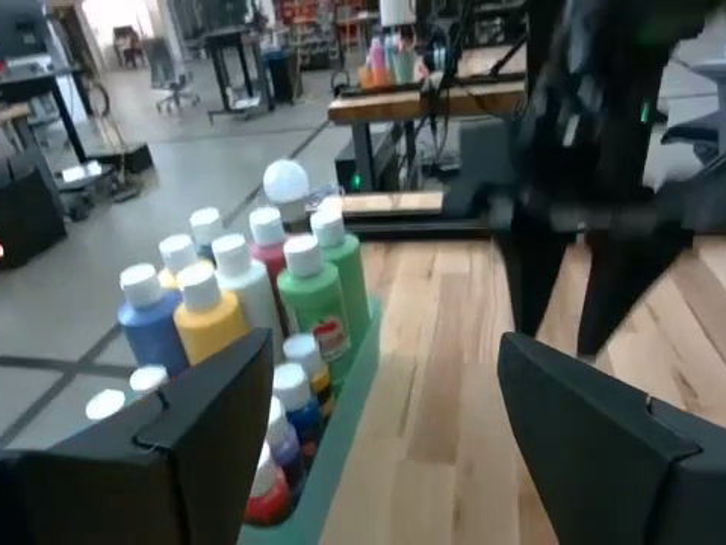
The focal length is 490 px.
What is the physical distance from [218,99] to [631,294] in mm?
6235

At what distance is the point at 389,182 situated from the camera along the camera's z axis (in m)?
2.155

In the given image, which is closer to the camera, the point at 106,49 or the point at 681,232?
the point at 681,232

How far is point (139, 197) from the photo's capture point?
152.36 inches

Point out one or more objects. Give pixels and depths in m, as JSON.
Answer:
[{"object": "bottles", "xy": [254, 303], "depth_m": 0.391}]

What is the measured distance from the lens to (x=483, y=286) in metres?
0.584

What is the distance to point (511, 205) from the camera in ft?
0.977

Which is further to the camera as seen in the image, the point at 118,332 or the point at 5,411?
the point at 118,332

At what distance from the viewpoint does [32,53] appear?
3.574 meters

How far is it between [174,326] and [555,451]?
13.05 inches

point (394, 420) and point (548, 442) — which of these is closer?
point (548, 442)

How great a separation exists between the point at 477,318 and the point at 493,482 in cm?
20.4

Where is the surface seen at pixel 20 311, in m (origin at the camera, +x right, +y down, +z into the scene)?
(-1.813, 0.204, 2.503)

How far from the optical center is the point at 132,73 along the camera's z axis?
5.663 meters

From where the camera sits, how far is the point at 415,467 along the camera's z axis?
0.377 m

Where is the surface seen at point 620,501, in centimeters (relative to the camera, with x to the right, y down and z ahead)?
(3.6, 3.2, 6.8)

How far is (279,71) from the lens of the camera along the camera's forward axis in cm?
550.0

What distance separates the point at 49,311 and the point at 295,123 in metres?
3.261
